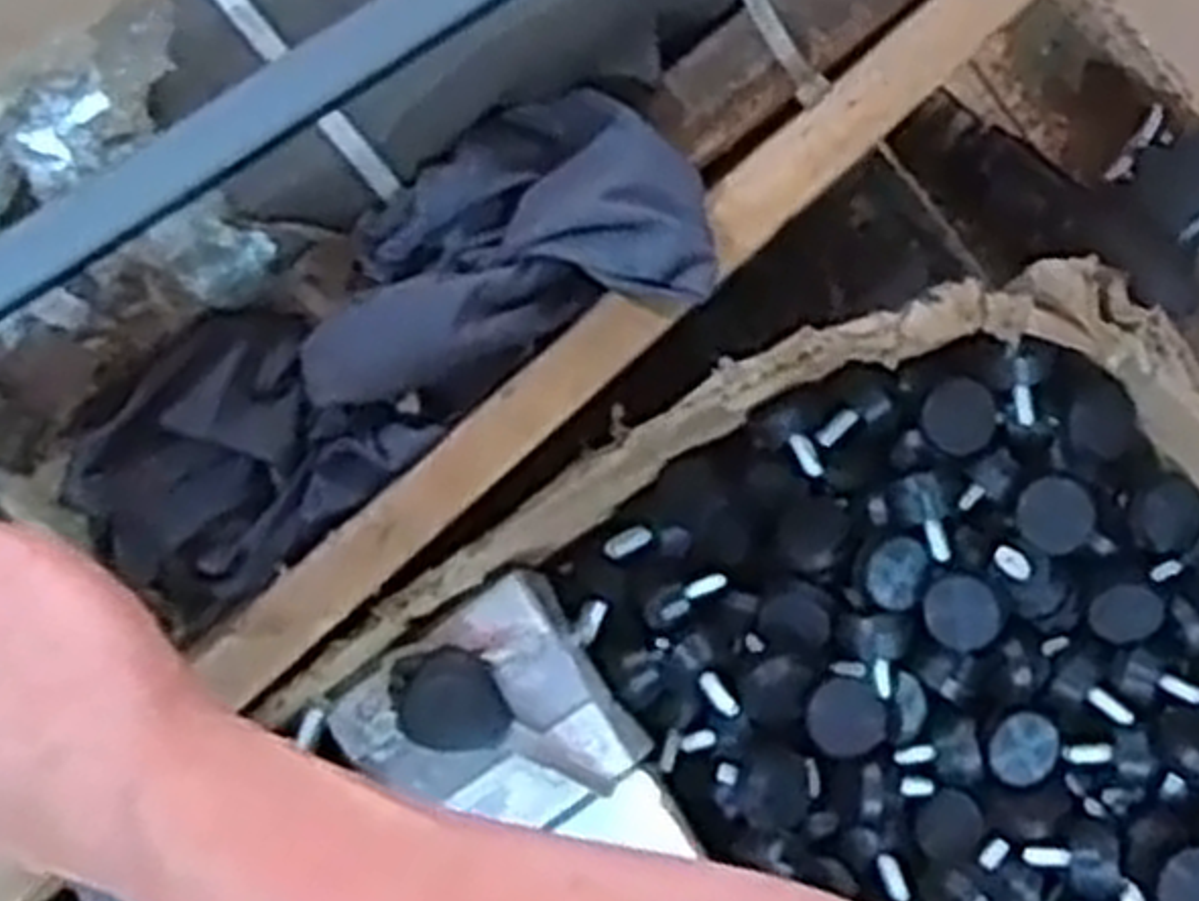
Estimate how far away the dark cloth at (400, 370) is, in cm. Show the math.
Opposite edges: (96, 556), (691, 159)
Real span ≈ 23.2 cm
Apparent span = √((691 - 96)² + (556 - 159)²) = 715 px
Focal length ≈ 1610 px
Depth = focal length × real span / apparent span = 1610 × 23.2 / 715 = 52.2 cm
